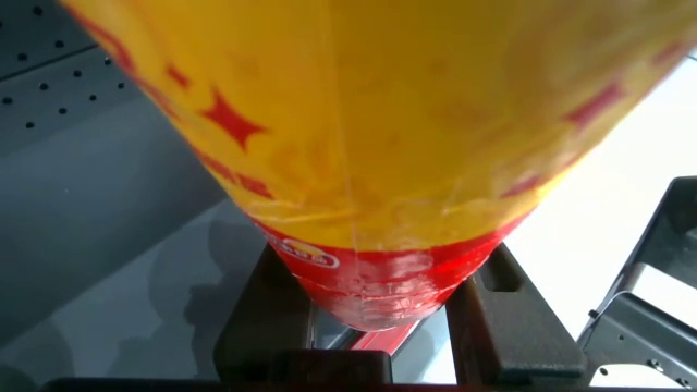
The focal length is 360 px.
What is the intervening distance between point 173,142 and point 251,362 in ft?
0.888

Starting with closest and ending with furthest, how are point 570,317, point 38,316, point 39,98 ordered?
1. point 38,316
2. point 39,98
3. point 570,317

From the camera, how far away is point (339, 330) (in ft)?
0.713

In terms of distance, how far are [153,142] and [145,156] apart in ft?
0.053

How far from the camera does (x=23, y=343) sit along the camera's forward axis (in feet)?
0.656

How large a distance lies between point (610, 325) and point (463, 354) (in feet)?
1.128

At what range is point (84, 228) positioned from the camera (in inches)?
9.52

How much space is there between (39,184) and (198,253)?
131 millimetres

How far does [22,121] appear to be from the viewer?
275 mm

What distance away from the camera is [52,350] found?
0.200 meters

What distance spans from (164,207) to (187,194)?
1.8 centimetres

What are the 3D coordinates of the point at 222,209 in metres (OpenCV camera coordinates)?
(-0.092, 0.006, 0.264)

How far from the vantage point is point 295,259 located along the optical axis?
6.4cm

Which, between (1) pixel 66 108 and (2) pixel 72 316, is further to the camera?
(1) pixel 66 108

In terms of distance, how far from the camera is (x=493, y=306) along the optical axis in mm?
75

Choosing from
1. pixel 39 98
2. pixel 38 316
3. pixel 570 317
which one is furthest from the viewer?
pixel 570 317

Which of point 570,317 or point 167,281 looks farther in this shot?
point 570,317

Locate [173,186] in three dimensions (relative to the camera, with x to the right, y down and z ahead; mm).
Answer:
(-131, -12, 269)

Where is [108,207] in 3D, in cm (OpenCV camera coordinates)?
(-17.0, 0.4, 25.2)

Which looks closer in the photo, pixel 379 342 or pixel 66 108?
pixel 379 342

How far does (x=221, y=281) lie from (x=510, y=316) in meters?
0.201

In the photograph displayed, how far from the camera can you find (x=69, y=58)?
0.894 ft

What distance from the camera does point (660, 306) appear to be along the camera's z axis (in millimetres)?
320
